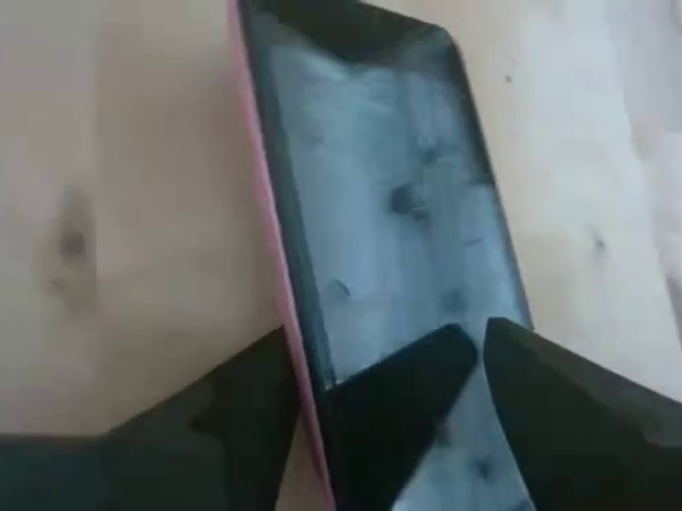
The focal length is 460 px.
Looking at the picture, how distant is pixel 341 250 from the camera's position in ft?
0.30

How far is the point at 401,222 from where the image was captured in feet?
0.33

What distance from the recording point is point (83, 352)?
0.296ft

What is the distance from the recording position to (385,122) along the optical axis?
0.10 m

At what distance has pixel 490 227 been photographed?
11.3cm

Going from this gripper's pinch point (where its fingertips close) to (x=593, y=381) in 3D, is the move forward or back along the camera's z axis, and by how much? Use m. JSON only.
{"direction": "back", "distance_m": 0.037}

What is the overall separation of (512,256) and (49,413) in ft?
0.35

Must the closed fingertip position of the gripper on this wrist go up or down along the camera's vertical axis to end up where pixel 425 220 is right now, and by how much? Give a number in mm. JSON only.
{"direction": "up", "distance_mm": 27}

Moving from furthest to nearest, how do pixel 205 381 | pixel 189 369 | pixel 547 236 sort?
pixel 547 236
pixel 189 369
pixel 205 381

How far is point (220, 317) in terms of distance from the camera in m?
0.10

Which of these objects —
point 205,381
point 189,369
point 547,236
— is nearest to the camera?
point 205,381

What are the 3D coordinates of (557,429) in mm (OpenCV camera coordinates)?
(36, 29, 74)

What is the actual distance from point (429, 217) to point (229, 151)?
4.9 cm

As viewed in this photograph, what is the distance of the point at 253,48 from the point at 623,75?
0.14m

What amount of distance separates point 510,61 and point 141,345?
0.13m

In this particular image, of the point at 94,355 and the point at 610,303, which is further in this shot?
the point at 610,303

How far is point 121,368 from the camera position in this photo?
92 millimetres

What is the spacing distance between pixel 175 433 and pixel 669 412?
6.6 centimetres

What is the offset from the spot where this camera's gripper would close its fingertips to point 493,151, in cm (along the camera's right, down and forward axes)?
(3.3, -5.0, 2.6)

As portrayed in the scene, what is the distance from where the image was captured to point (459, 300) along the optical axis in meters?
0.10

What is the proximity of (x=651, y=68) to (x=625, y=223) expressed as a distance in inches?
2.61

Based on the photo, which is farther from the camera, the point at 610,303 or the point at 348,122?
the point at 610,303

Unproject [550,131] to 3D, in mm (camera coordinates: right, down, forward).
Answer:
(67, -40, 145)

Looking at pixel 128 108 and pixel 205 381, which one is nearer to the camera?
pixel 205 381

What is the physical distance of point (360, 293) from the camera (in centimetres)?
9.3

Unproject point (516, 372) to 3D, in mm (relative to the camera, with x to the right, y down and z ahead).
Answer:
(34, 23, 88)

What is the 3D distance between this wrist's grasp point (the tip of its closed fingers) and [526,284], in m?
0.05
